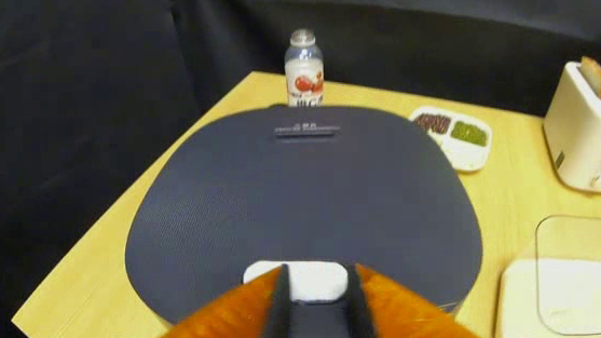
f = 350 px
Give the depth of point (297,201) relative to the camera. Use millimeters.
204 millimeters.
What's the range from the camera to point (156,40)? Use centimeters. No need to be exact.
76 centimeters.
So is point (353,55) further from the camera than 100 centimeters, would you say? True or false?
False.
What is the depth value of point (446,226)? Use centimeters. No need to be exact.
18 centimeters.
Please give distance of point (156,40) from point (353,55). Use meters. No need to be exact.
0.50 meters.
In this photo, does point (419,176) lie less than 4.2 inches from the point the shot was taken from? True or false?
False.
